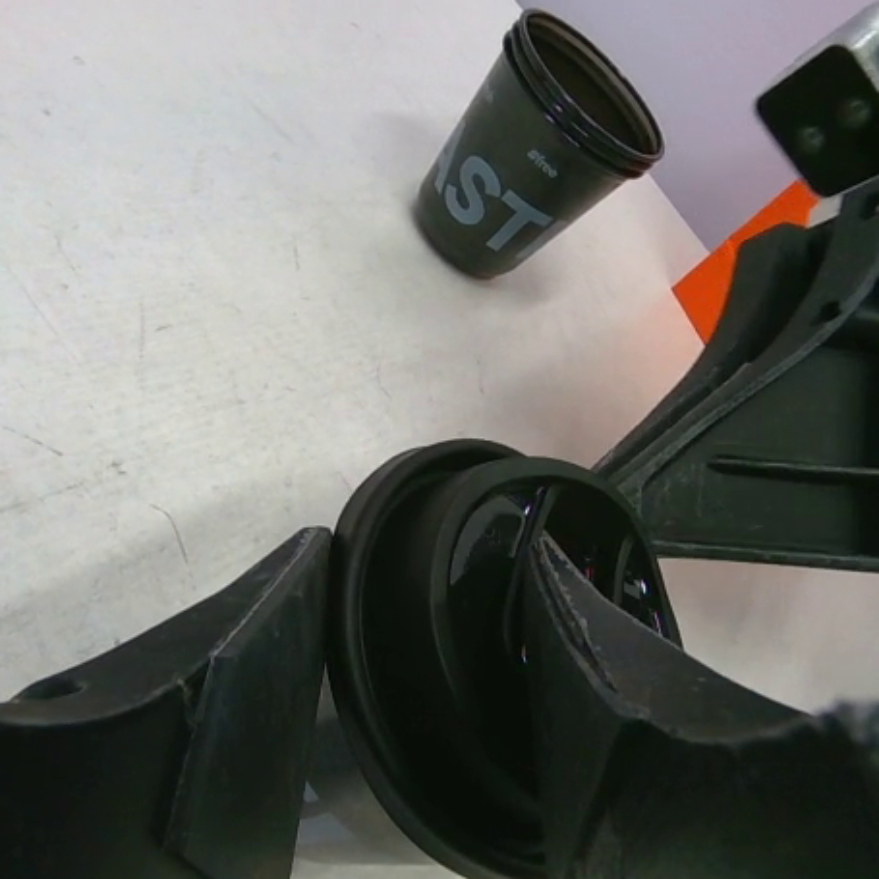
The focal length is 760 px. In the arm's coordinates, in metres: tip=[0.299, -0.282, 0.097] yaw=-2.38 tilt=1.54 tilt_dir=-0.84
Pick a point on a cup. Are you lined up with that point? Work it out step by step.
Cup: pixel (555, 128)
Where the gripper would land if lowered vertically: (424, 552)
Offset right in the image ≈ 0.059 m
Offset up in the image ≈ 0.226 m
Image right, in the arm's axes = (cos(yaw), sin(yaw)) = (cos(-2.38), sin(-2.38)) = (-0.724, -0.690)
Image up, in the arm's axes = (-sin(yaw), cos(yaw)) = (0.690, -0.724)
Move = offset right × image right + offset up × image up = 0.059 × (-0.724, -0.690) + 0.226 × (0.690, -0.724) = (0.113, -0.204) m
Goal = tip + move = (0.299, -0.282) + (0.113, -0.204) = (0.412, -0.486) m
Distance to move = √(0.113² + (-0.204)²) = 0.233 m
Lined up (within 0.02 m)? 0.233 ≥ 0.02, so no
